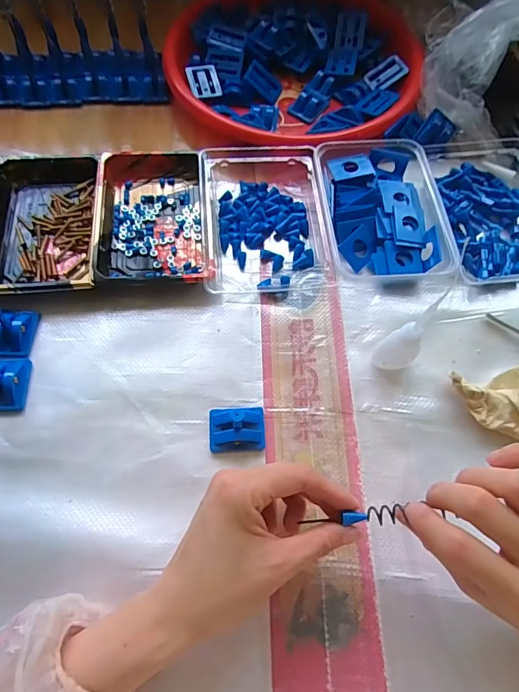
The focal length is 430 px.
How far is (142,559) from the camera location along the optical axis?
0.30 metres

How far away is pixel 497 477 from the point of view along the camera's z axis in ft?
0.76

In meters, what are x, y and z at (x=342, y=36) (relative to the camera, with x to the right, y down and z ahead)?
(0.104, -0.385, 0.533)

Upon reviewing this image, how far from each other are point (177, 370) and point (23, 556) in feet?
0.57

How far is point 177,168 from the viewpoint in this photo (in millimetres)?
467

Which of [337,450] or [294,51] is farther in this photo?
[294,51]

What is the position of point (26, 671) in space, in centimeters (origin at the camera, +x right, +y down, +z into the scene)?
(-11.8, 16.4, 21.6)

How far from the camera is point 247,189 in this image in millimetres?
455

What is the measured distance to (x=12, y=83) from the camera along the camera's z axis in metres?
0.51

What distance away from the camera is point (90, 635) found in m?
0.24

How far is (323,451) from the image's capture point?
0.34 metres

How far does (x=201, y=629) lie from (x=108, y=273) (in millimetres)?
300

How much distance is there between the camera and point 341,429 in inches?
13.79

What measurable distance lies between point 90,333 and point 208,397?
12.3cm

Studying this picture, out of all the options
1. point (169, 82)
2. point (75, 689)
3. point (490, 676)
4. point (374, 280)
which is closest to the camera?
point (75, 689)

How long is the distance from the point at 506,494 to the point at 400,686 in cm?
15.7

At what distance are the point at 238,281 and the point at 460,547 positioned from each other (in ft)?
0.92

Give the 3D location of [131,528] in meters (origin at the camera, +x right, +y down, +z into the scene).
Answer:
(-0.094, 0.134, 0.312)

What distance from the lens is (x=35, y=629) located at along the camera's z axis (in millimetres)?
233

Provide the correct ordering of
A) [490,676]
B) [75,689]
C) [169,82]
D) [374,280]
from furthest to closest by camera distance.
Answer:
[169,82], [374,280], [490,676], [75,689]

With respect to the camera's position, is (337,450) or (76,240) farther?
(76,240)

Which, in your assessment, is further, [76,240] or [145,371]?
[76,240]

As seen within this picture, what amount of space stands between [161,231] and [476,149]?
36.2 cm
